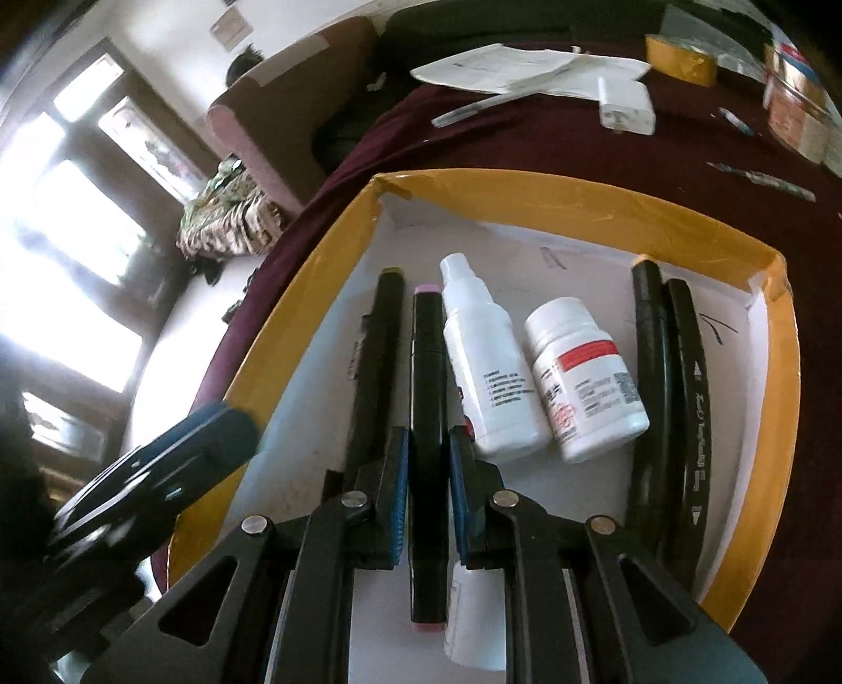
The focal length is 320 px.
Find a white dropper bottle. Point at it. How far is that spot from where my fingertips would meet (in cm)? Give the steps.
Where the fingertips would meet: pixel (425, 445), depth ≈ 12.9 cm
White dropper bottle: pixel (490, 369), depth ≈ 10.9 cm
Forward = object depth - fingertip depth = 10.9 - 12.9 = -2.0 cm
Right of the fingertips ≈ 2.2 cm
Down from the fingertips ≈ -3.2 cm
Distance = √(forward² + right² + down²) = √((-2.0)² + 2.2² + (-3.2)²) = 4.4 cm
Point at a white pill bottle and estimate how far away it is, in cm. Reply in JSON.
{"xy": [584, 379], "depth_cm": 9.3}
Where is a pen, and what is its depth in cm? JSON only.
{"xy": [474, 111], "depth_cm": 24.0}
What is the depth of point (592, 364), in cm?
9.4
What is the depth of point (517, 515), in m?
0.071
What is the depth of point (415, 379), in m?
0.124
